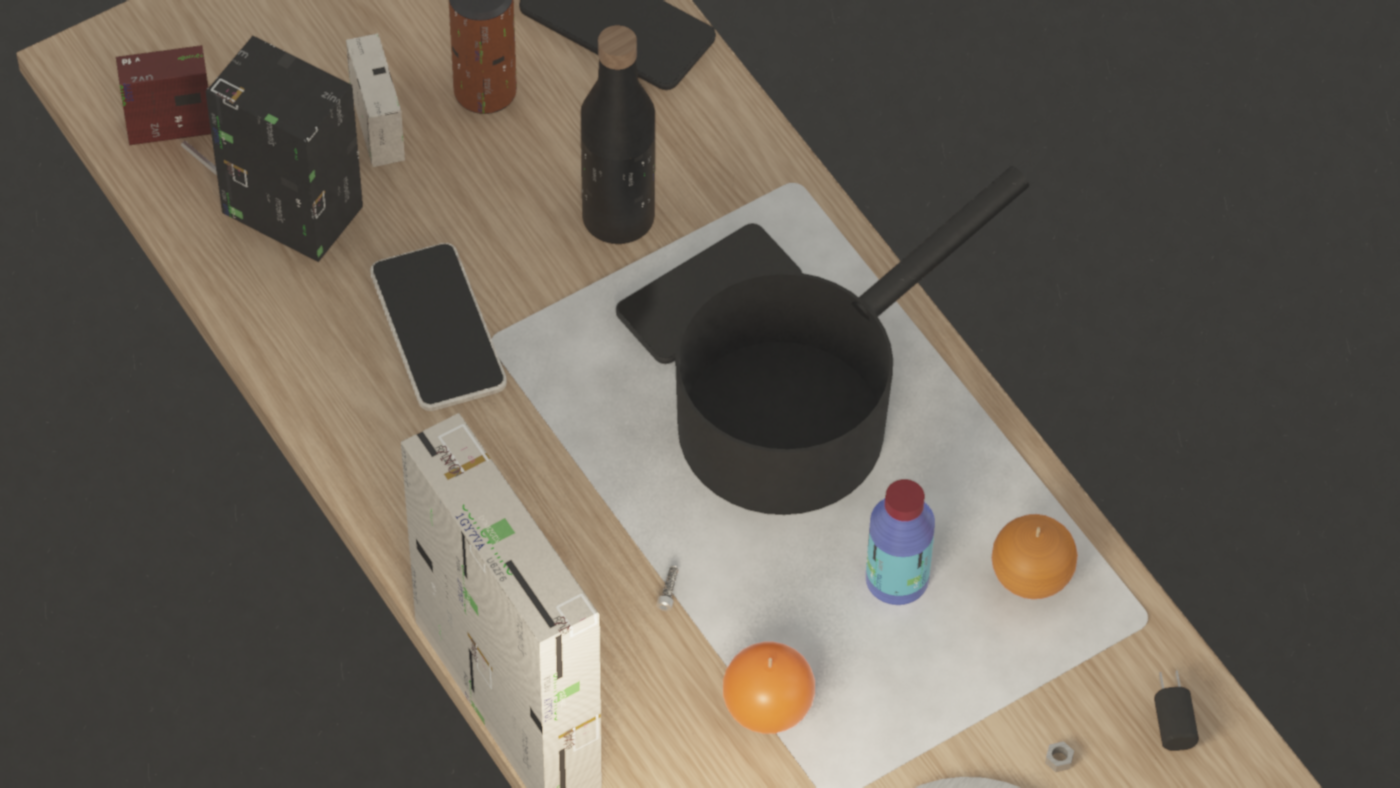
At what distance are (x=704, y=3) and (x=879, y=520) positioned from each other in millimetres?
1660

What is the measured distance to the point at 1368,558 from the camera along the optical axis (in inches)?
177.03

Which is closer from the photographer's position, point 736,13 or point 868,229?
point 868,229

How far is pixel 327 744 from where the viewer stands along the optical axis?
14.310 feet

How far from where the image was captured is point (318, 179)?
11.428 feet

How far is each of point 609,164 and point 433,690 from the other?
1.048m

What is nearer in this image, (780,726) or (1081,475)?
(780,726)

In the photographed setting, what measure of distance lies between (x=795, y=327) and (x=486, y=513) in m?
0.459

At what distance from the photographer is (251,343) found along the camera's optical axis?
3.519 metres

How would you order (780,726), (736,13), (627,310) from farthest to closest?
(736,13)
(627,310)
(780,726)

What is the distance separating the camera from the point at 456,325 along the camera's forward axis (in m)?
3.521

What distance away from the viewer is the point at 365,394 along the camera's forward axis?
3493 millimetres

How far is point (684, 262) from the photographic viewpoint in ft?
11.668

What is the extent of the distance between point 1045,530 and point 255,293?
0.680m

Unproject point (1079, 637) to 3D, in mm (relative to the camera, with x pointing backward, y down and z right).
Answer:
(-3375, 188, 293)

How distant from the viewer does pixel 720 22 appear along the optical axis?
487.2cm

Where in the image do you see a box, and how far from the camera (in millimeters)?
(375, 100), 3569 millimeters

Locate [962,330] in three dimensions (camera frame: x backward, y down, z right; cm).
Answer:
(-464.7, -6.7, 27.9)

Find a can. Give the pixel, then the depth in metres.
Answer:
(483, 54), 3.577 metres
